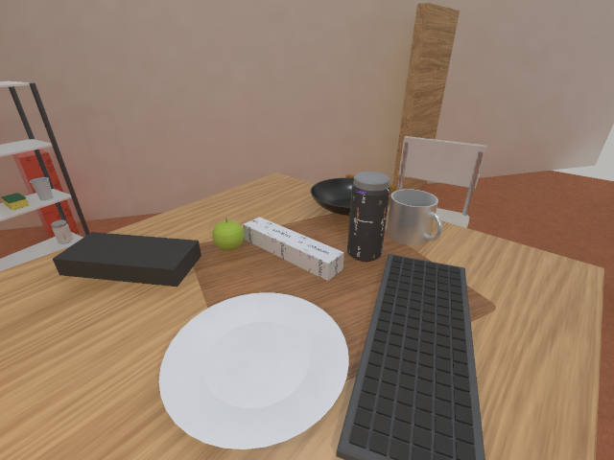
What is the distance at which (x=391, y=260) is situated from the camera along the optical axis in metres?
0.579

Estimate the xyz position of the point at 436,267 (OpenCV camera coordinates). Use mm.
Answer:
(219, 64, 554)

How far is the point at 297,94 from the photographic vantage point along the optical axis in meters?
2.762

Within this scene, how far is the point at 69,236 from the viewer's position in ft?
5.072

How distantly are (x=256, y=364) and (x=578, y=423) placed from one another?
351 millimetres

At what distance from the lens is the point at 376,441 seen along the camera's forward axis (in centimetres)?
30.8

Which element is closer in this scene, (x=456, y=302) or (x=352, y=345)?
(x=352, y=345)

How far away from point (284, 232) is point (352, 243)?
0.130m

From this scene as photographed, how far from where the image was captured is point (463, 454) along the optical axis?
0.978ft

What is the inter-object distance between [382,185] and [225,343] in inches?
13.04

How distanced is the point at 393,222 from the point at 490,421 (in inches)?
14.89

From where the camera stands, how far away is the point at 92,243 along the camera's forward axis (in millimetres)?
584

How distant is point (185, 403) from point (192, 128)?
265.3cm

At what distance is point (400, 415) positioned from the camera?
33.0 cm

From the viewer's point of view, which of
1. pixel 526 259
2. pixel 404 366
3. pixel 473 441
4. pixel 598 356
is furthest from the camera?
pixel 526 259

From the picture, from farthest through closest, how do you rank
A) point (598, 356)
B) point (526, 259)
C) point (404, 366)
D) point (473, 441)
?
point (526, 259) → point (598, 356) → point (404, 366) → point (473, 441)

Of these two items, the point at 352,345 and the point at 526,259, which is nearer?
the point at 352,345

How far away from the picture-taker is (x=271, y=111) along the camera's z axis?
2770 mm

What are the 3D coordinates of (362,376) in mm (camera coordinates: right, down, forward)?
(63, 167, 373)

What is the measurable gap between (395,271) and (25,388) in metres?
0.512

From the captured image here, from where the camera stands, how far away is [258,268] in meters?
0.579

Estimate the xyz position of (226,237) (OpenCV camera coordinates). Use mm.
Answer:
(-147, 13, 600)
